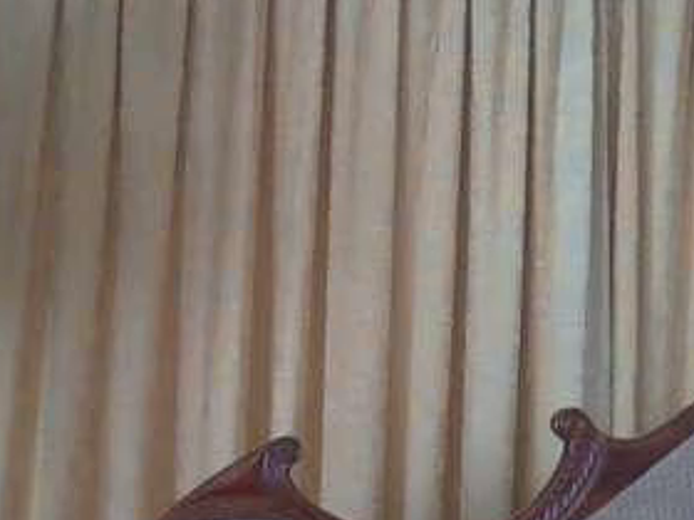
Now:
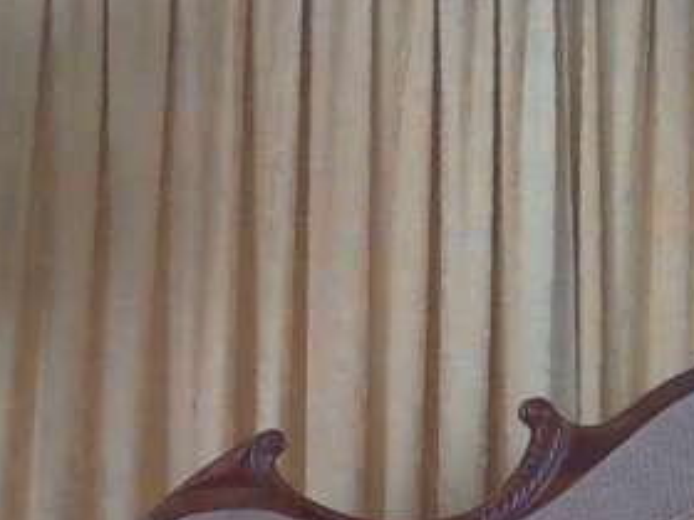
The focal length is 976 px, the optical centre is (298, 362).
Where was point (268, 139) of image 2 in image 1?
[289, 131]
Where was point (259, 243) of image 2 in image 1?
[277, 240]
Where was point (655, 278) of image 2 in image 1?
out of view
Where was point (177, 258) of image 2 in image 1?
[190, 254]
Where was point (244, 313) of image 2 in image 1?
[259, 312]
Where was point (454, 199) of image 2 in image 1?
[484, 196]
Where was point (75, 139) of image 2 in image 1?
[86, 127]
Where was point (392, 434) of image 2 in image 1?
[414, 443]
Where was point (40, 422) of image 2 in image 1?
[44, 423]
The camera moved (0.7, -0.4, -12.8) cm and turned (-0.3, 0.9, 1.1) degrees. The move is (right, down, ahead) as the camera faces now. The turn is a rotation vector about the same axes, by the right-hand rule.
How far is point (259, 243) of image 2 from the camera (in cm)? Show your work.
In image 1: (277, 240)
Lens distortion: small
With the camera's turn undone = (277, 240) rotated by (0.3, -0.9, -1.1) degrees = (259, 235)
Parallax in y = 235 - 243 = -8 px, too small to triangulate
Estimated depth ~ 252.2 cm
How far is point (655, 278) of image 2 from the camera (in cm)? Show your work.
In image 1: out of view, so can't triangulate
Estimated depth ~ 260.4 cm
